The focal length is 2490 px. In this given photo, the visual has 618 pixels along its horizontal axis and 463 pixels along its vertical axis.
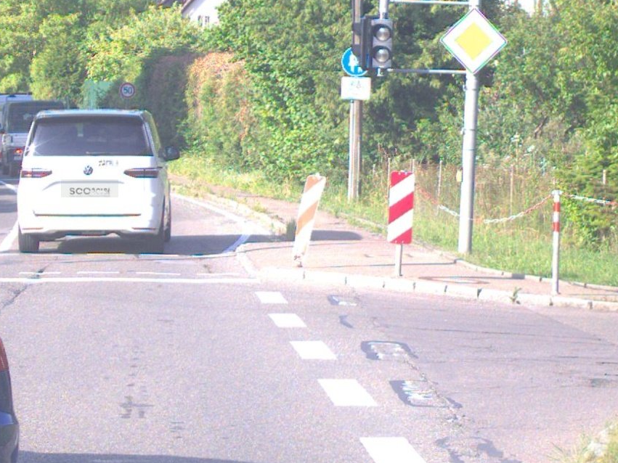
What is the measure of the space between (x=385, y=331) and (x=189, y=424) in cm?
681

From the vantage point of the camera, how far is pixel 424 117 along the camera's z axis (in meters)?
52.7

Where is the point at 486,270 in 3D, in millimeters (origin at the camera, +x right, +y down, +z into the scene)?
(1974, 429, 27819)

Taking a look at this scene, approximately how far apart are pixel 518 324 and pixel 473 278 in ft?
14.0

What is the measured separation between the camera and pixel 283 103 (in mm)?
59068

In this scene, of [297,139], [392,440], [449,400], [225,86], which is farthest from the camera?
[225,86]

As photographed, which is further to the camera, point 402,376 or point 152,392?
point 402,376

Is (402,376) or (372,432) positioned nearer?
(372,432)

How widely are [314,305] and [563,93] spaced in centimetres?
2455

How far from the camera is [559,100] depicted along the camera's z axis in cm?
4672

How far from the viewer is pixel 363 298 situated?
80.2 ft

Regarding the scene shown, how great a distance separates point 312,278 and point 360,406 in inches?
501

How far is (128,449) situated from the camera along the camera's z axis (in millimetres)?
12365

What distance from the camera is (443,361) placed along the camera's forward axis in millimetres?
17689

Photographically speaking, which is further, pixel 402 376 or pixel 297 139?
pixel 297 139

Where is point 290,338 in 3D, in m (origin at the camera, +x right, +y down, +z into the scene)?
(-0.14, 0.83, 19.33)

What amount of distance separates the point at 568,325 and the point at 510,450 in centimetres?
995

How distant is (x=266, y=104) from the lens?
2669 inches

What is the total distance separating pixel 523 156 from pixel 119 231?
13.0 m

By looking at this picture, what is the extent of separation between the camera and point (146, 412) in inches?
560

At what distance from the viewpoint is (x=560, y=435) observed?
13384 mm

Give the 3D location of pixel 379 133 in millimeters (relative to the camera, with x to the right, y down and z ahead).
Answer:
(1435, -1984, 50923)

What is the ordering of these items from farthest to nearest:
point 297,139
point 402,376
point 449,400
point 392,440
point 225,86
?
point 225,86, point 297,139, point 402,376, point 449,400, point 392,440
